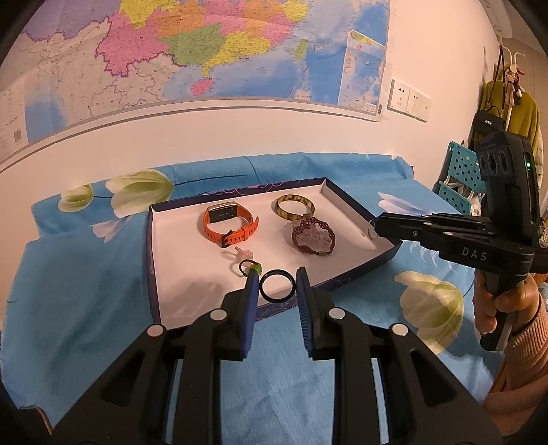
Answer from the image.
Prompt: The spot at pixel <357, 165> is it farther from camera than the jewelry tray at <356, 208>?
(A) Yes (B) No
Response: A

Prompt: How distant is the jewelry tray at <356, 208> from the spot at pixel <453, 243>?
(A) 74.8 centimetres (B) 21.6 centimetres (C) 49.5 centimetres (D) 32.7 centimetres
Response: B

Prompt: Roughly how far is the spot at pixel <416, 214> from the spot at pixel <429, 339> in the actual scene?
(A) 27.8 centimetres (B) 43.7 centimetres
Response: A

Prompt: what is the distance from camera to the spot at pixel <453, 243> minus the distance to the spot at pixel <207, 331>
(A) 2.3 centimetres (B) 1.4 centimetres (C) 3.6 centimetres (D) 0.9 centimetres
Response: C

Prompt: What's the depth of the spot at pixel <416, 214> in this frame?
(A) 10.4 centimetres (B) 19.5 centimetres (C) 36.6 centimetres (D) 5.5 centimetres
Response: C

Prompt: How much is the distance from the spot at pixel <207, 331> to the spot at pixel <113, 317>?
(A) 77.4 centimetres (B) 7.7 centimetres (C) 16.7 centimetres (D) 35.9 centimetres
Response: C

